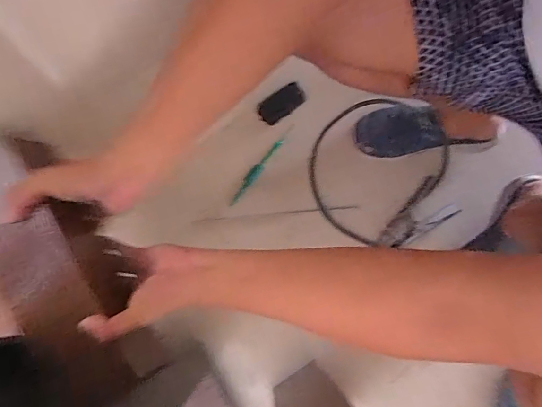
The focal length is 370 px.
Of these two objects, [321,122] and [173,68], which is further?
[321,122]

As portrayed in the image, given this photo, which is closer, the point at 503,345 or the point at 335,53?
the point at 503,345

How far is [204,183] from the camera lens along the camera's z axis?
0.732 m

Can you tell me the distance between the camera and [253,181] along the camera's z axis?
744 mm

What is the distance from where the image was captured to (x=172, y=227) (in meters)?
0.700

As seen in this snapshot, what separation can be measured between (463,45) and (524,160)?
1.348ft

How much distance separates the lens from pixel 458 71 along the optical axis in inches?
17.41

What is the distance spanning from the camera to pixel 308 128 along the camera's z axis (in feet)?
2.517

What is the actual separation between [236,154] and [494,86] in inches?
17.62

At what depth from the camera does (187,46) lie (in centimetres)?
33.6

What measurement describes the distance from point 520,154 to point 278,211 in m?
0.467

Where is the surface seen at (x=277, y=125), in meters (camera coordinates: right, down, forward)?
(0.012, -0.164, 0.780)

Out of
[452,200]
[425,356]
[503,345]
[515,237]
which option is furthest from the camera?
[452,200]

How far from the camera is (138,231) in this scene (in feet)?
2.219

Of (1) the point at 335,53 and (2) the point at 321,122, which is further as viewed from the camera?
(2) the point at 321,122

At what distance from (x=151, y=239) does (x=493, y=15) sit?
23.57 inches

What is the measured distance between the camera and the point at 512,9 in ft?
1.305

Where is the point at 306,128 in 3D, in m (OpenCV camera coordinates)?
(0.073, -0.155, 0.769)

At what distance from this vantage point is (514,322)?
0.265 m

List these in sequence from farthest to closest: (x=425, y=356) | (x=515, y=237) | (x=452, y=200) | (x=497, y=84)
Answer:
(x=452, y=200)
(x=515, y=237)
(x=497, y=84)
(x=425, y=356)

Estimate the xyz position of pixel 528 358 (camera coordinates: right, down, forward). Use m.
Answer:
(0.176, 0.106, 0.264)

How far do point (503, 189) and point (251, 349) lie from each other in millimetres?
552

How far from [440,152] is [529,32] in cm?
43.5
